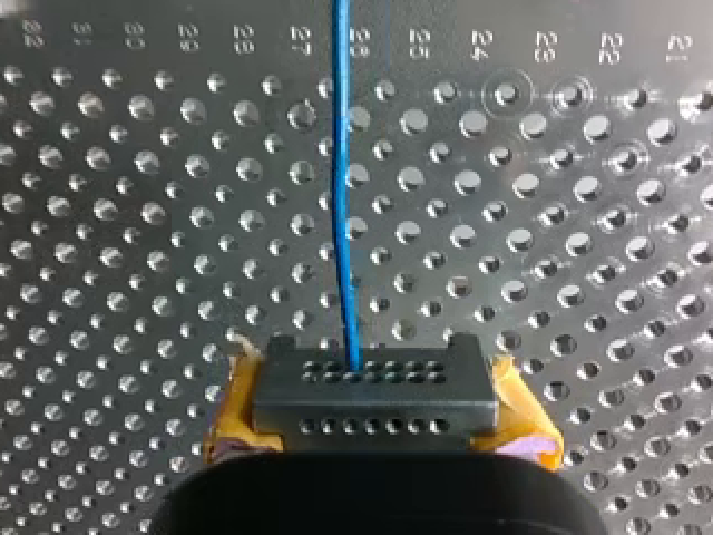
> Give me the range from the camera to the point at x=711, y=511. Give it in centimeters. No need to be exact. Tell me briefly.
The camera sees the point at x=711, y=511 at a depth of 26 cm.
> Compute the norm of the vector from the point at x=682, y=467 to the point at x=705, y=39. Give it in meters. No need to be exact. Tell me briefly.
The point at x=682, y=467 and the point at x=705, y=39 are 0.16 m apart.
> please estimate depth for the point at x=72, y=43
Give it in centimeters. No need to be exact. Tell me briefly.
From where the picture was taken, the point at x=72, y=43 is about 24 cm away.
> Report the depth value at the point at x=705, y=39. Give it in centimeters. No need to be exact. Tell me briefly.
The depth of the point at x=705, y=39 is 20 cm.
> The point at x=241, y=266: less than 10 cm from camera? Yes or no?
no
